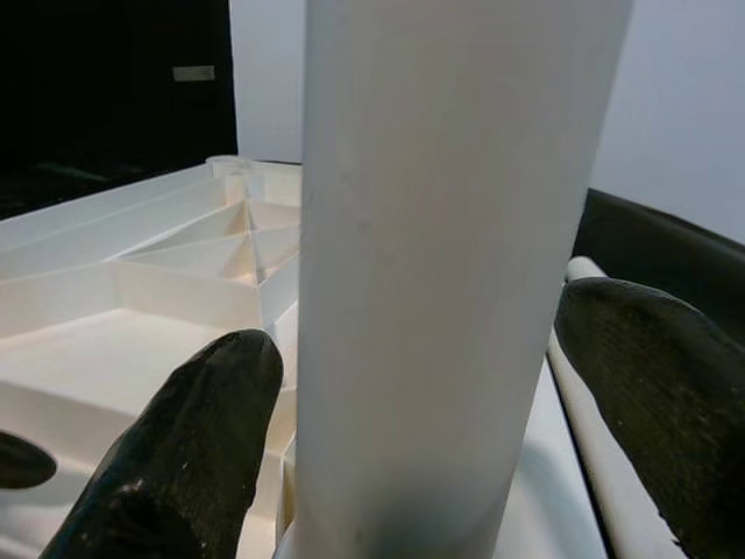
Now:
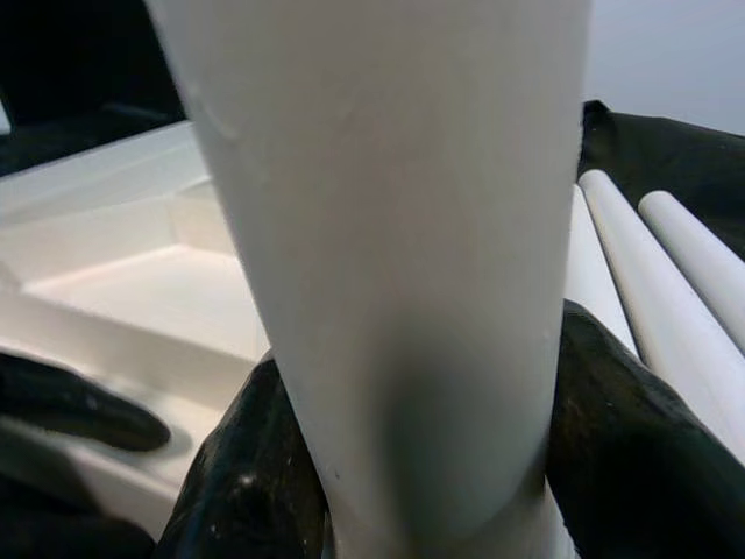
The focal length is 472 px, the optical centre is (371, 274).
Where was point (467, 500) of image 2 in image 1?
out of view
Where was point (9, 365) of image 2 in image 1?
out of view
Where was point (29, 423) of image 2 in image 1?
out of view
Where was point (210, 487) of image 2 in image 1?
on the gripper
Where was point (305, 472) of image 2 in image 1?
on the gripper
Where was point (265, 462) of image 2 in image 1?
on the gripper
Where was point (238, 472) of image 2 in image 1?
on the gripper
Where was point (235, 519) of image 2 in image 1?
on the gripper
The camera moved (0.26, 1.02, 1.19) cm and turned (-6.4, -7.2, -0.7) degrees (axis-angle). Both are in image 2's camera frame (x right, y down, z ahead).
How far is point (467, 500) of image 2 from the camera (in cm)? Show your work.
Same point in image 1: out of view, so can't triangulate
Estimated depth ≈ 6.1 cm
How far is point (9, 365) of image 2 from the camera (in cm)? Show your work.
Same point in image 1: out of view, so can't triangulate
Estimated depth ≈ 15.4 cm
